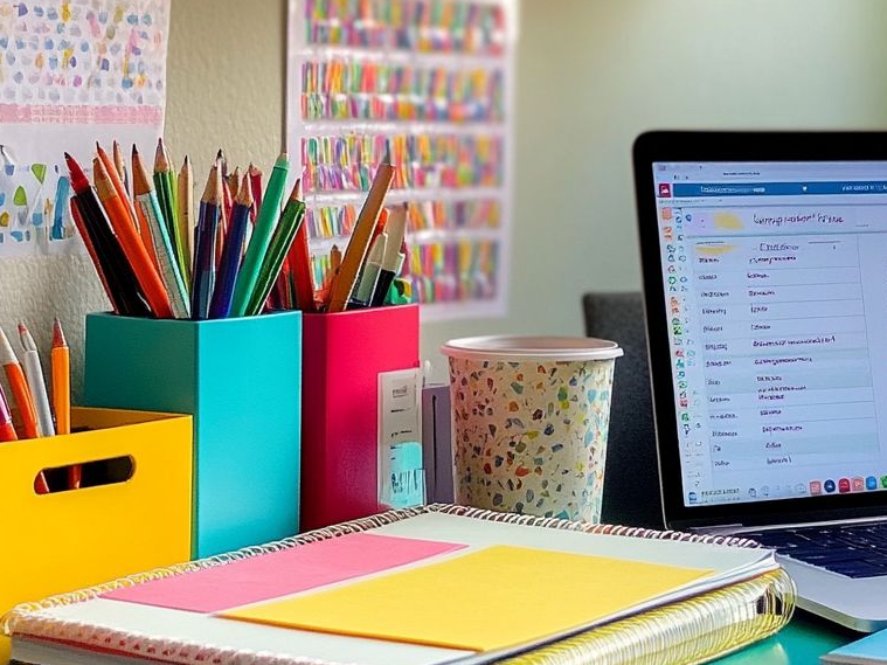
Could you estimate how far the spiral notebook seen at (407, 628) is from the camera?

It's about 91.7 cm away.

